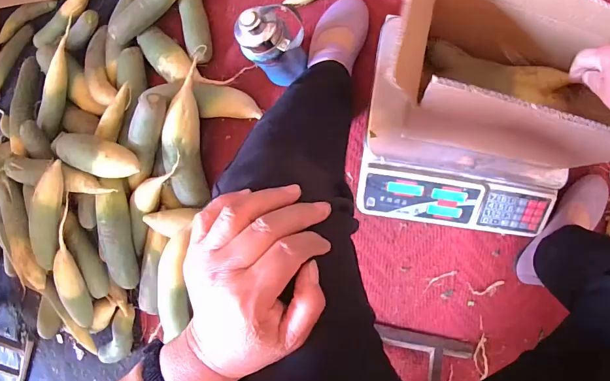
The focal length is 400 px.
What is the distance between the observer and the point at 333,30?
620mm

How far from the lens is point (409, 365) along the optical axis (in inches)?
27.23

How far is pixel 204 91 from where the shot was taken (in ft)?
2.208

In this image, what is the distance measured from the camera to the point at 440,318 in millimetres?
686

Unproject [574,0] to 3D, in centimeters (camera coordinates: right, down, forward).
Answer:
(25.7, -20.2, 30.3)

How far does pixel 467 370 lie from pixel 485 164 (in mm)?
413

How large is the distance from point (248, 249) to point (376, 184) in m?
0.416

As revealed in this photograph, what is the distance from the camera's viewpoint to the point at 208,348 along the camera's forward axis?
0.826ft

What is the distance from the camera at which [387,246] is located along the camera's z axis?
27.25 inches

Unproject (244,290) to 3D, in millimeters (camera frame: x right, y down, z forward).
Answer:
(-36, 56, 223)

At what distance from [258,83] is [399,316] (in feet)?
1.584

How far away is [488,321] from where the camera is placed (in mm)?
669

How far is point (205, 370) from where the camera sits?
254 millimetres

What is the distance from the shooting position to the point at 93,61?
27.44 inches

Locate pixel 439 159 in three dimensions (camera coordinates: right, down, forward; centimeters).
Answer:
(19.4, -4.8, 56.1)
